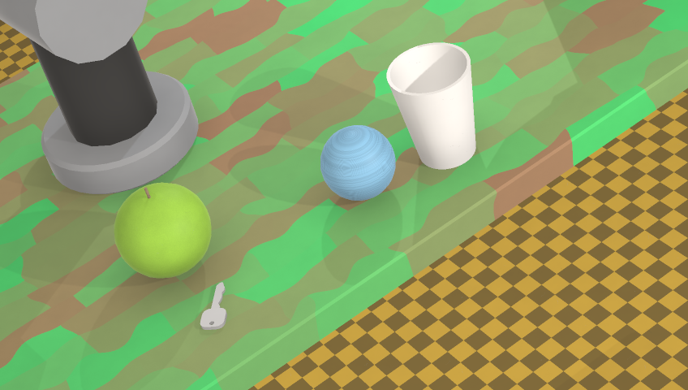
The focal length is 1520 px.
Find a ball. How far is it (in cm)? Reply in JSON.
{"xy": [358, 162], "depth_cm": 125.0}
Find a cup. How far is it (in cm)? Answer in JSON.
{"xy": [438, 111], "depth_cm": 124.8}
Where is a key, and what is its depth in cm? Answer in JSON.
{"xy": [215, 311], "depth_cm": 122.8}
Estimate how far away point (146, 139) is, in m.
1.369
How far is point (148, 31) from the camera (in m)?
1.568
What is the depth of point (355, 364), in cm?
239.8
